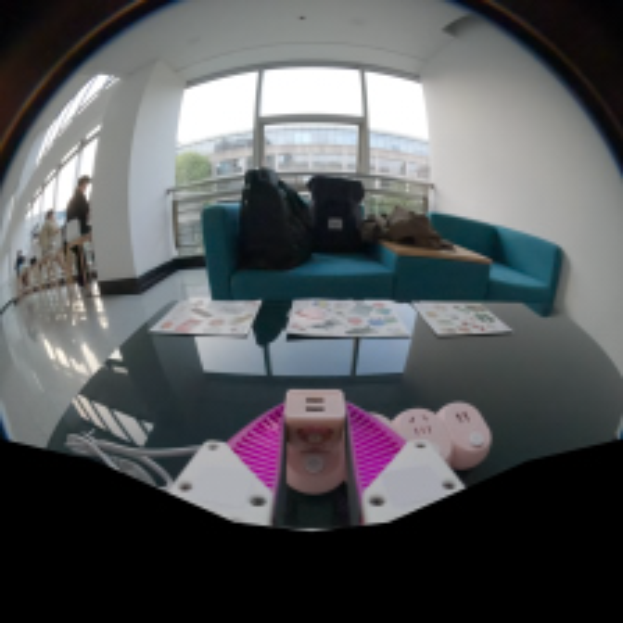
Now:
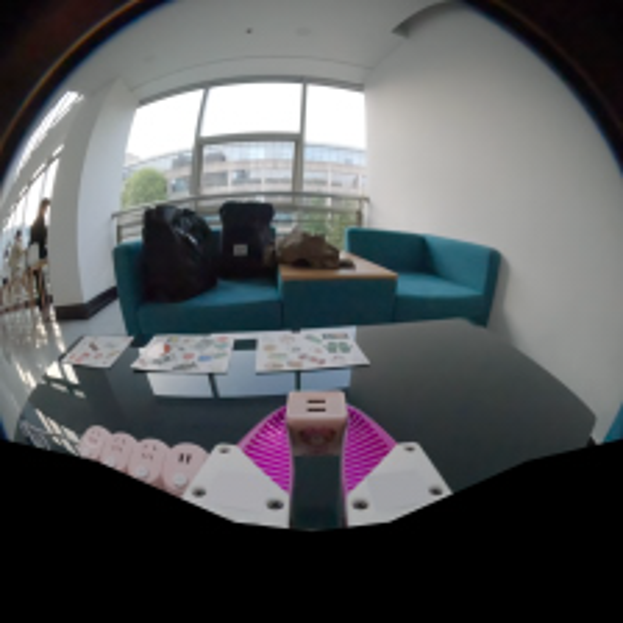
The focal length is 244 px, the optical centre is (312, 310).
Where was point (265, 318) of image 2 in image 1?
[377, 292]
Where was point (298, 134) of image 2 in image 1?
[363, 118]
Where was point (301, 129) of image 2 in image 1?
[365, 113]
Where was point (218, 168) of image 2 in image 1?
[281, 147]
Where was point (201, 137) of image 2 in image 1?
[261, 117]
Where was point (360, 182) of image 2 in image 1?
[424, 168]
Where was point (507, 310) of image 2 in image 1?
[567, 303]
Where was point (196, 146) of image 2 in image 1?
[256, 125]
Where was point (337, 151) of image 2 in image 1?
[401, 137]
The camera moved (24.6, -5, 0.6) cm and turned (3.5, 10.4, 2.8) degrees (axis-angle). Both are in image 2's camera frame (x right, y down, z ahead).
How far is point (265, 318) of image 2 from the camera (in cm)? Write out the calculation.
In image 1: (377, 292)
Lens distortion: small
With the camera's turn undone = (377, 292) rotated by (-3.5, -10.4, -2.8) degrees = (331, 305)
Disparity in x = 331 - 265 = 66 px
Pixels from centre = 331 - 312 = 19 px
Depth = (focal length · move right - pixels from centre · move ahead) / disparity = (244 · 24.6 - 19 · 0.6) / 66 = (6002.4 - 11.4) / 66 = 5991 / 66 = 90.8 cm
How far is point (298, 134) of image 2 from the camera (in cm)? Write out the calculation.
In image 1: (363, 118)
Lens distortion: too large to triangulate
Estimated depth ≈ 247.8 cm
